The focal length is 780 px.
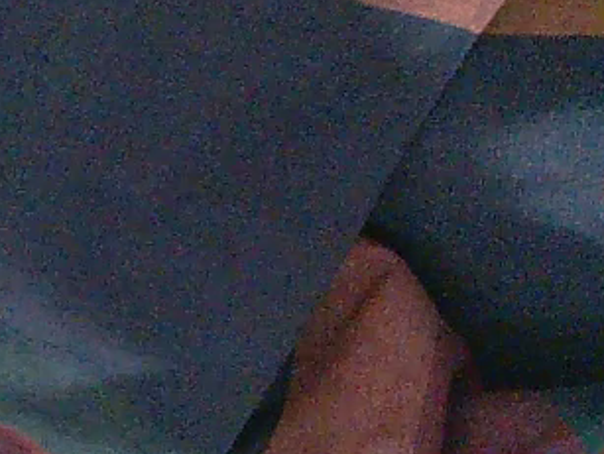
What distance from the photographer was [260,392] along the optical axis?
0.213 metres

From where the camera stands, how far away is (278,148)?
0.183 metres

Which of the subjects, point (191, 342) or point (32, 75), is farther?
point (191, 342)

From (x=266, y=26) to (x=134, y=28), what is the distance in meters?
0.030

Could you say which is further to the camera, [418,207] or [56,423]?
[56,423]

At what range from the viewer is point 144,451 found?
23.6cm

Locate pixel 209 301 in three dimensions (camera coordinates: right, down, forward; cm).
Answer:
(-2.4, 2.0, 20.1)

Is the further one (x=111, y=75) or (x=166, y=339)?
(x=166, y=339)

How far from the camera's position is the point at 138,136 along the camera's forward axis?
0.180 metres

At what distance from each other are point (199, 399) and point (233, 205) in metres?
0.064

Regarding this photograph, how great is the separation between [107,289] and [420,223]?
84 mm

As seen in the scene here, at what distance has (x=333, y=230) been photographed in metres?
0.191

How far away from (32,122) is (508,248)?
121mm

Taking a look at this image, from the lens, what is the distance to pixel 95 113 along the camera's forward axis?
0.177 metres

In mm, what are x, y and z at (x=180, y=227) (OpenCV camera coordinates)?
(-30, 0, 191)

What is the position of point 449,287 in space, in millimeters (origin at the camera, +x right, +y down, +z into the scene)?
(38, 16, 211)

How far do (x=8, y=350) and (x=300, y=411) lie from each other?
0.091m

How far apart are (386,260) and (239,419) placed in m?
0.061

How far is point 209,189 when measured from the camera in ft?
0.611

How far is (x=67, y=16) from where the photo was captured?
6.66 inches

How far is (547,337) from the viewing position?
8.19 inches
